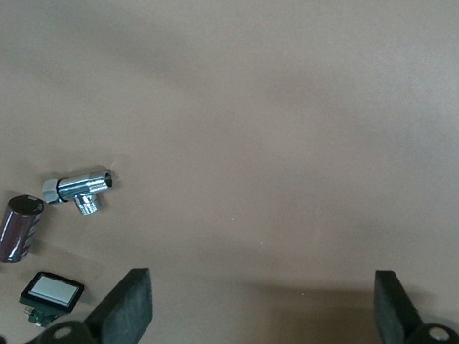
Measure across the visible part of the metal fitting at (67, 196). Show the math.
Actual size ≈ 5.1 cm
Edge pixels: (45, 200), (103, 191)
Size in pixels = √((103 − 45)² + (200 − 191)²) = 59 px
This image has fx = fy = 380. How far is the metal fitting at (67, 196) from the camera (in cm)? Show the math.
Depth = focal length × actual size ÷ size in pixels = 380 × 5.1 ÷ 59 = 32.8 cm
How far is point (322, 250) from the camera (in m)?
0.42
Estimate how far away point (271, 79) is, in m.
0.35
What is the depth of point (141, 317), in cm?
14.1
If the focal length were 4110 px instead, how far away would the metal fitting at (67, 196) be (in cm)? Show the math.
Depth = focal length × actual size ÷ size in pixels = 4110 × 5.1 ÷ 59 = 355.3 cm
